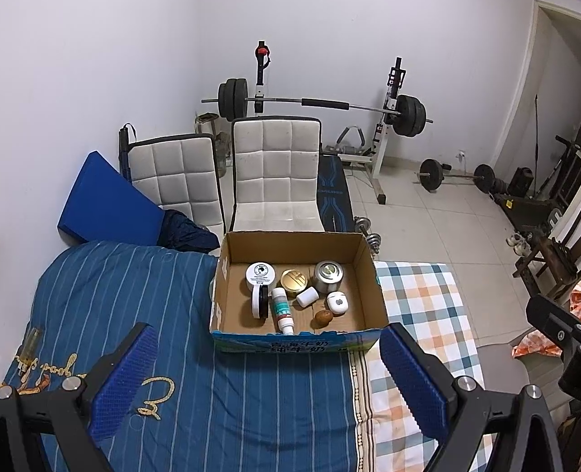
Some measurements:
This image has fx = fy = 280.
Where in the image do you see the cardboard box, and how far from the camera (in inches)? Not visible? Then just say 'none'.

(297,339), 18 inches

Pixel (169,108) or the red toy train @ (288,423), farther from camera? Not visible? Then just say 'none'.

none

